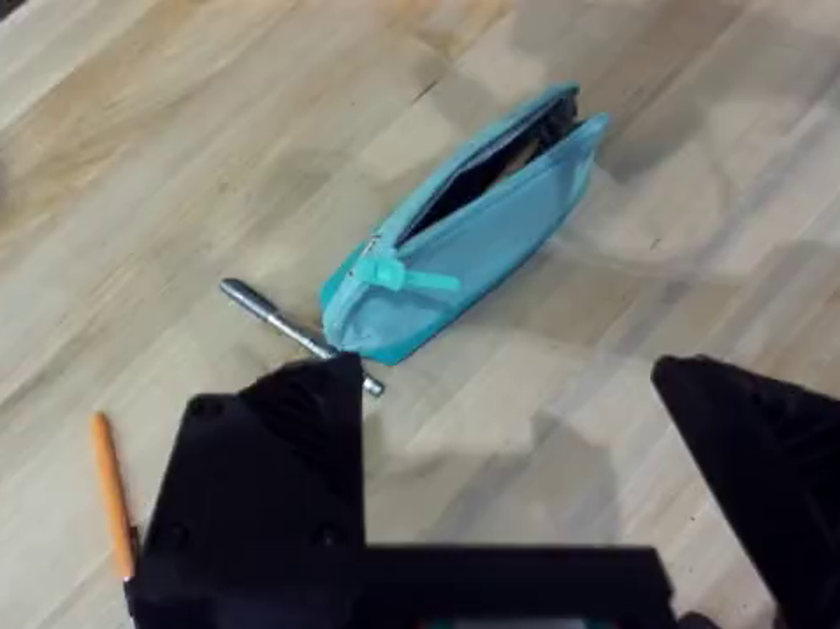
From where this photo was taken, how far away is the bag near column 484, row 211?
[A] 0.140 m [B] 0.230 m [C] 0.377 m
C
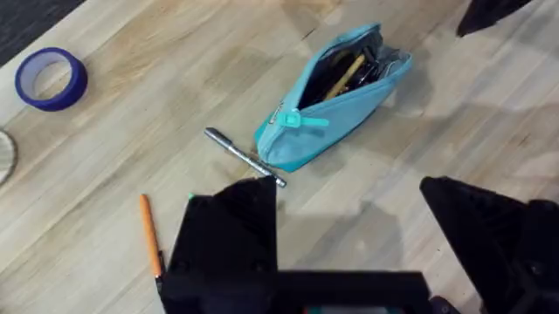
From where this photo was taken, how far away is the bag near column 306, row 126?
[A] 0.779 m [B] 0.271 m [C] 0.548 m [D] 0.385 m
D
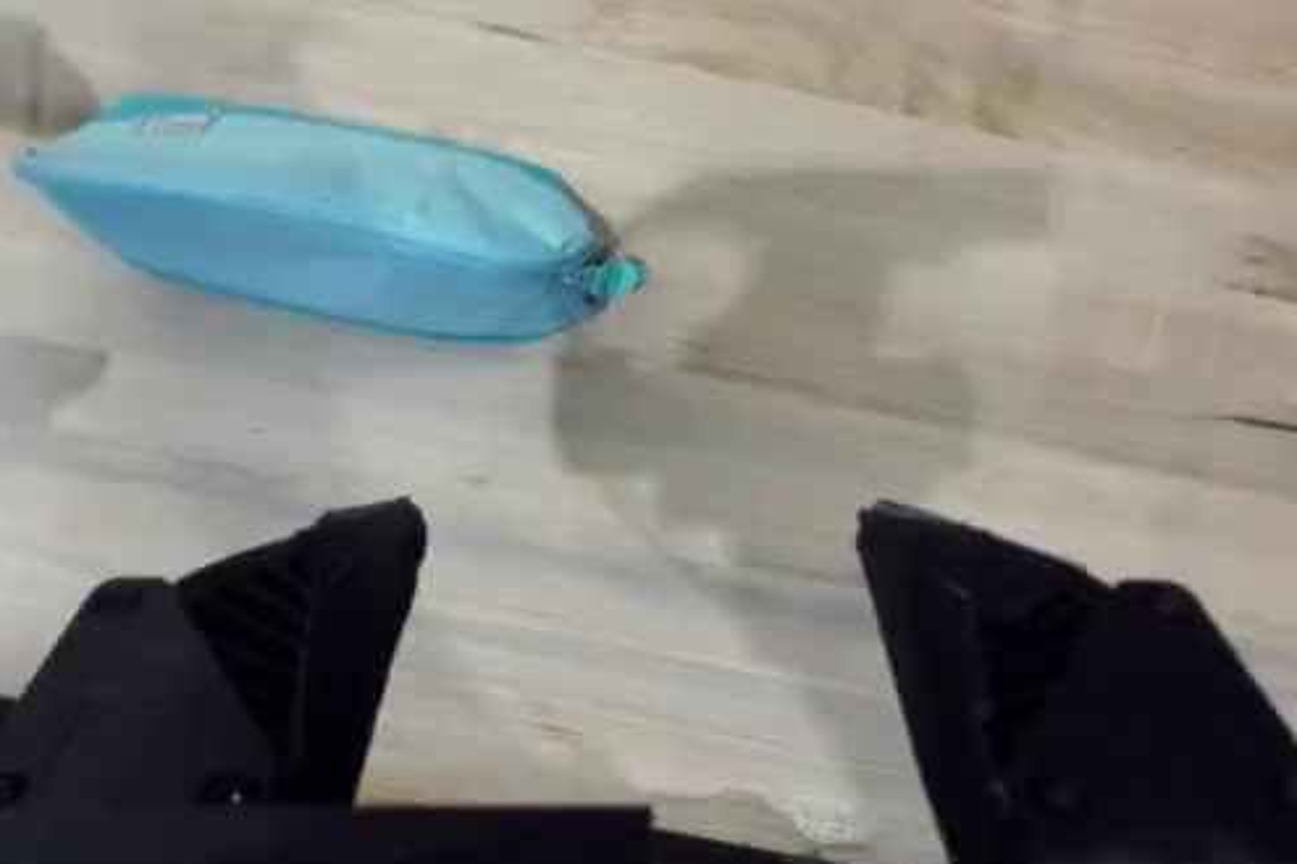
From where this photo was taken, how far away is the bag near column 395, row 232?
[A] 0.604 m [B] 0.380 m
B
